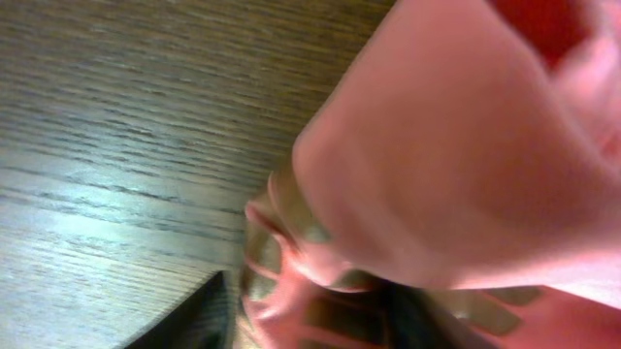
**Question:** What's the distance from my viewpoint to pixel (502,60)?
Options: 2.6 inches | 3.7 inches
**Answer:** 2.6 inches

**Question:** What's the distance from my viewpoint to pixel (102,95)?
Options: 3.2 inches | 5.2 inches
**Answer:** 3.2 inches

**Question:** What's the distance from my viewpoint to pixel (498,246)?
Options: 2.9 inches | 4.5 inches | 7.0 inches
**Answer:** 2.9 inches

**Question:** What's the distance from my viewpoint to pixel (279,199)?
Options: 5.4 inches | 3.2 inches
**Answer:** 3.2 inches

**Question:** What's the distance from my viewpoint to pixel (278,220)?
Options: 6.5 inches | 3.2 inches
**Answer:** 3.2 inches

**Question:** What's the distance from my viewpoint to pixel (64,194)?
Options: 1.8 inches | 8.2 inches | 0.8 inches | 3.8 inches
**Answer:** 3.8 inches

